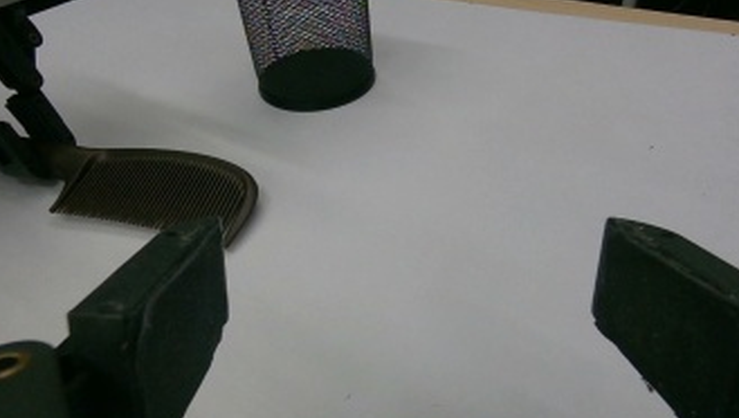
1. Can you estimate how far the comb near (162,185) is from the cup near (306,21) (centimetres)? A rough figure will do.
12
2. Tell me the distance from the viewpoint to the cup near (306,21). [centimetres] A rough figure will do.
28
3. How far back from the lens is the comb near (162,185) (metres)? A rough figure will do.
0.26
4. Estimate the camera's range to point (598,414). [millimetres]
161
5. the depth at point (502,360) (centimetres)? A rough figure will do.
18
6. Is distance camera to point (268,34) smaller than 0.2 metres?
No
